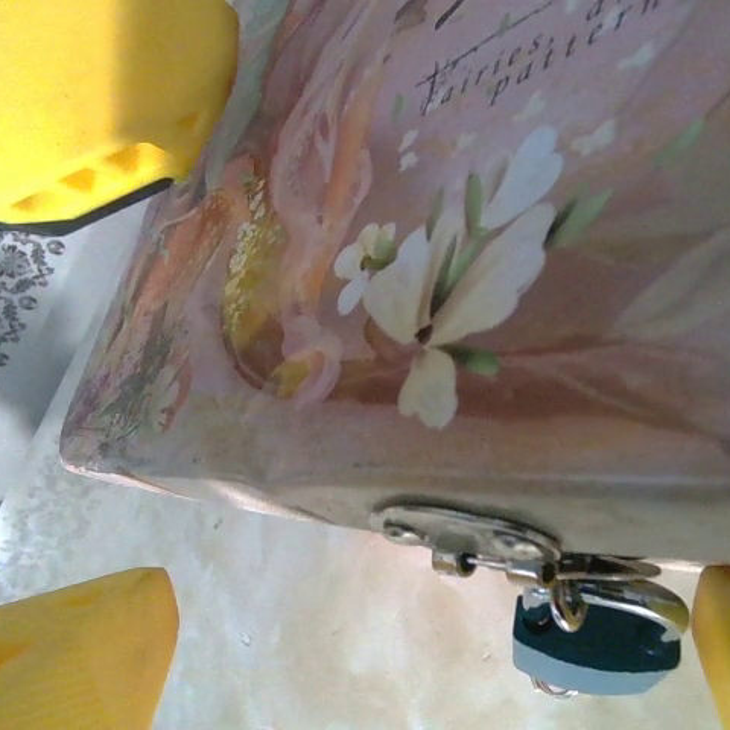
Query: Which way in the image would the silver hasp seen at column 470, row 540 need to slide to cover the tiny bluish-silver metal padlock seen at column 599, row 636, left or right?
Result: Right
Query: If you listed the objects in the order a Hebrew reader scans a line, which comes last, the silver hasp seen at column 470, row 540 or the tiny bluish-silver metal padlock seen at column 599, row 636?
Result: The silver hasp
